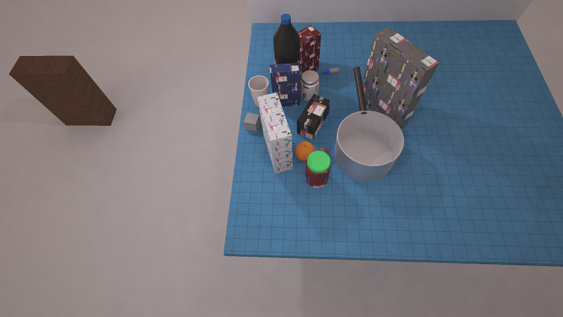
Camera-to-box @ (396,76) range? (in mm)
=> 932 mm
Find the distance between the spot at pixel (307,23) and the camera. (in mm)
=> 1385 mm
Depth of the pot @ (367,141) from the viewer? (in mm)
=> 1072 mm
